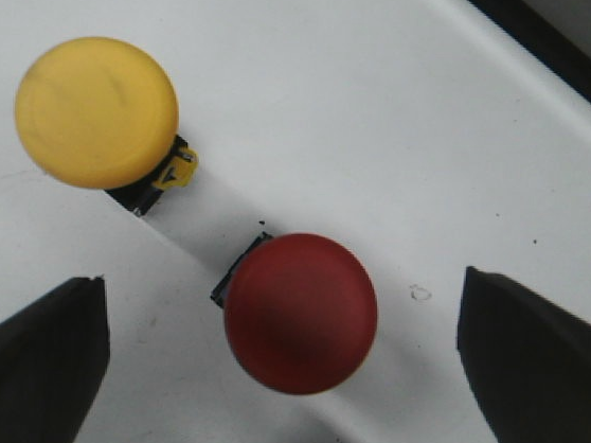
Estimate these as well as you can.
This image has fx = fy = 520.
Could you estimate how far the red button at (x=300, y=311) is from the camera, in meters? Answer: 0.13 meters
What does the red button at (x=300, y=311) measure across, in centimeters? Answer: 4 centimeters
